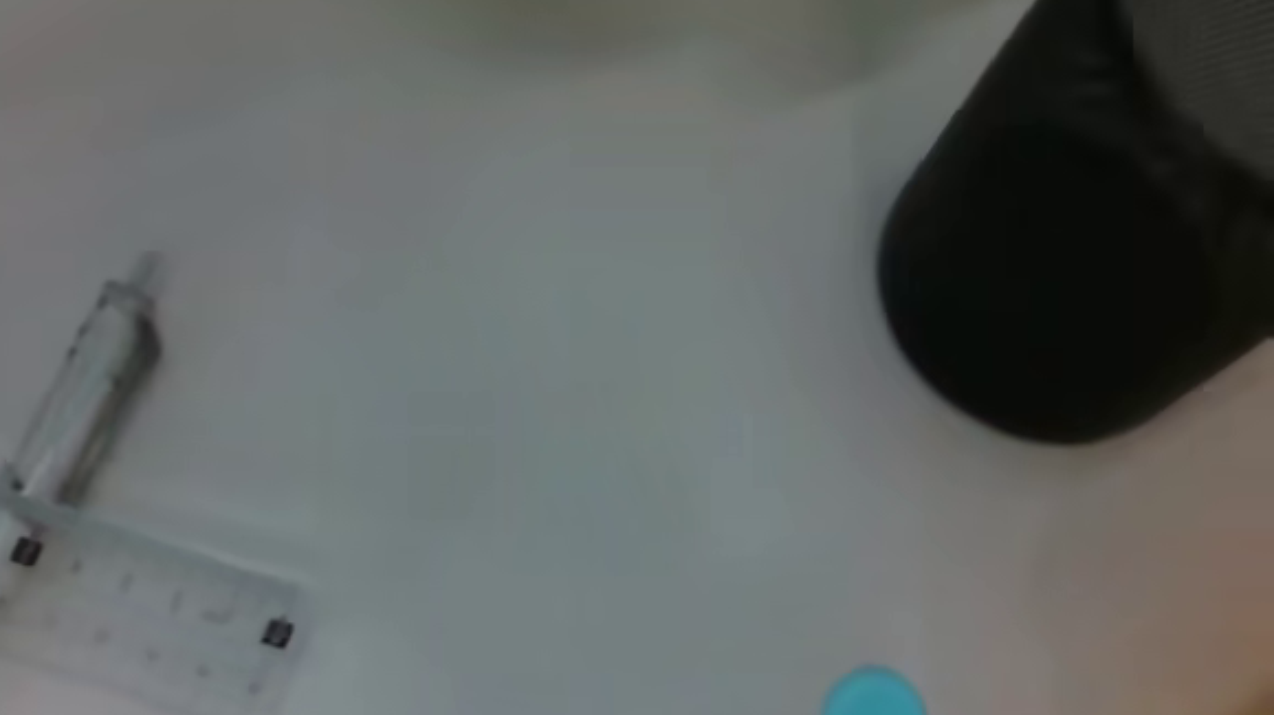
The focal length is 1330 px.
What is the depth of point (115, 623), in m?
0.247
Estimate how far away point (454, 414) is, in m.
0.284
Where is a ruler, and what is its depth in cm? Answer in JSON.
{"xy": [177, 628], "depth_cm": 24.8}
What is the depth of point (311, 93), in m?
0.302
